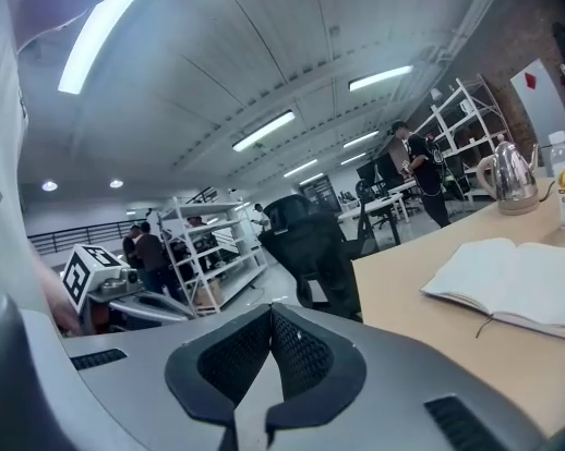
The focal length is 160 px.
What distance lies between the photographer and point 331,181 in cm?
506.5

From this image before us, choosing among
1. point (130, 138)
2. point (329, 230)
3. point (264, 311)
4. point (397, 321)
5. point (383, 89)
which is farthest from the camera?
point (383, 89)

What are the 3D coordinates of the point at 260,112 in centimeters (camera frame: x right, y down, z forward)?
(-32.5, -175.7, 225.9)

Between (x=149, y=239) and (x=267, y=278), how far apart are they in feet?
7.610

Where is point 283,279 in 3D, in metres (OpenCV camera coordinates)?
(0.017, 1.007, 2.997)

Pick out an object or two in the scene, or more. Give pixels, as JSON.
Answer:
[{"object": "notebook", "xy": [515, 283]}]

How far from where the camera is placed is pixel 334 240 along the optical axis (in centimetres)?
79.5

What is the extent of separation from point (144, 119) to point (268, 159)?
3.079 meters

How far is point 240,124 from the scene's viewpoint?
7.757ft

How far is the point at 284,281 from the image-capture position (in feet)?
9.447

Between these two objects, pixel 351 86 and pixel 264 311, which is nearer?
pixel 264 311

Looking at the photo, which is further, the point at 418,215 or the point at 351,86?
the point at 418,215

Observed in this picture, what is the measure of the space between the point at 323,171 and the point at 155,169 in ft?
14.840

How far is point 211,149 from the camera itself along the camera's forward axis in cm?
267.0

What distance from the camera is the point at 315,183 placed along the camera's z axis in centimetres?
510.7

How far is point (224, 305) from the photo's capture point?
250.3cm

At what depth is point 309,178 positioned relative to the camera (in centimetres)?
514.8

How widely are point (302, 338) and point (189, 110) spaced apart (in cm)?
267.4
